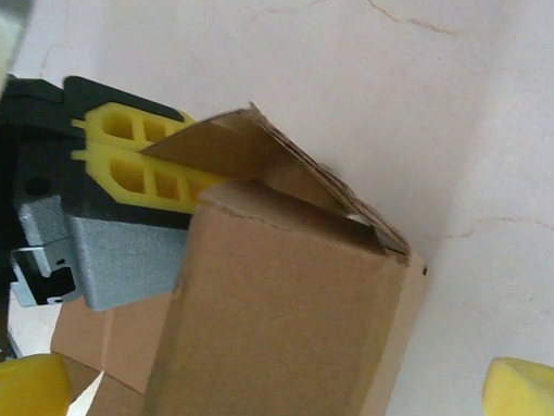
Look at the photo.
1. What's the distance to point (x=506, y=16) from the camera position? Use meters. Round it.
0.22 m from the camera.
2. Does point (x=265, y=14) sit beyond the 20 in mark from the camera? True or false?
False
